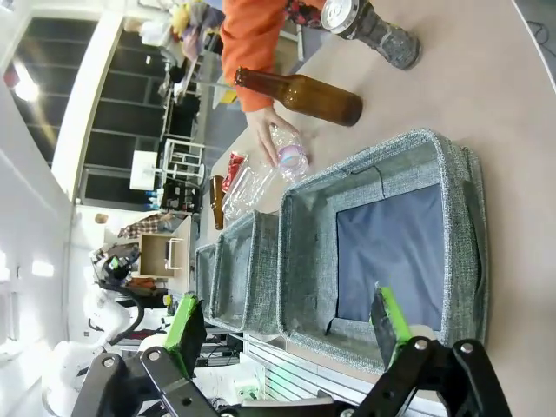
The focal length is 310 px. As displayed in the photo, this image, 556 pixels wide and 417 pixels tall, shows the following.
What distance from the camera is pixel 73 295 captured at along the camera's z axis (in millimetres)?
4734

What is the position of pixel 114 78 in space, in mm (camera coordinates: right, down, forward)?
(-3248, -2706, 5217)

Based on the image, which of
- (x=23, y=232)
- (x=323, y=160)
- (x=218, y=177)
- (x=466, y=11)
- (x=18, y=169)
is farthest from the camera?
(x=23, y=232)

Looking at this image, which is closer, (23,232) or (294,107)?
(294,107)

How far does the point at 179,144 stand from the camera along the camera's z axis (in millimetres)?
5840

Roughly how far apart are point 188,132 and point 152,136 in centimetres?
72.6

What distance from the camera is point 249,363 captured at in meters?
1.045

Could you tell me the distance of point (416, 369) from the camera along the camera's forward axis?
0.089m

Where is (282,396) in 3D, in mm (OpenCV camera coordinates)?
(11, 548, 850)

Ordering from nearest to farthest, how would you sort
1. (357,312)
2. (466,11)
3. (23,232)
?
1. (466,11)
2. (357,312)
3. (23,232)

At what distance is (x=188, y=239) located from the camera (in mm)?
2432

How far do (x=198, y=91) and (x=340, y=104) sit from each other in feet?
20.848

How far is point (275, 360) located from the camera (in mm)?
916

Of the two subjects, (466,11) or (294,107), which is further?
(294,107)

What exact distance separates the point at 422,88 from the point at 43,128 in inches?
235.03

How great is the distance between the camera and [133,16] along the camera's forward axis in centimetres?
376.4

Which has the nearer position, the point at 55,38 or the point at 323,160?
the point at 323,160

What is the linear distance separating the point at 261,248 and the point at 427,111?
33.7 cm

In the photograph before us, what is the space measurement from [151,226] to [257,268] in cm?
511.5

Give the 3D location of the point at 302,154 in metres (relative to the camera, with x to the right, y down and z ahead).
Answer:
(0.044, -0.116, 0.585)

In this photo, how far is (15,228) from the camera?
2.576 m

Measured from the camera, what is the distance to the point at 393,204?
37.4cm

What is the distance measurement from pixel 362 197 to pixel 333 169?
3.02 inches
